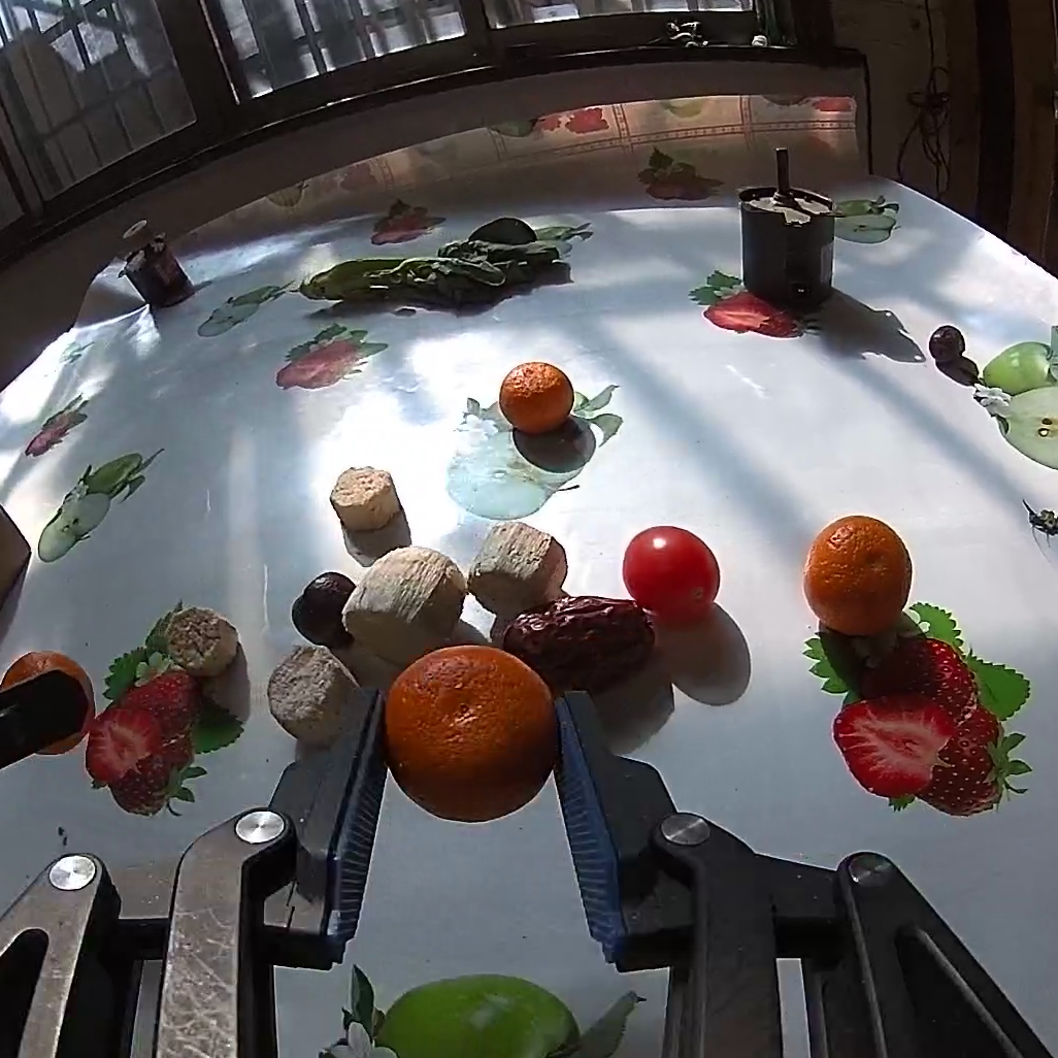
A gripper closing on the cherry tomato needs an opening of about 3.3 cm.
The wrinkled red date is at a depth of 17.4 cm.
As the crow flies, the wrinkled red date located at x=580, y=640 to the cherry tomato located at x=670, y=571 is 3.4 cm.
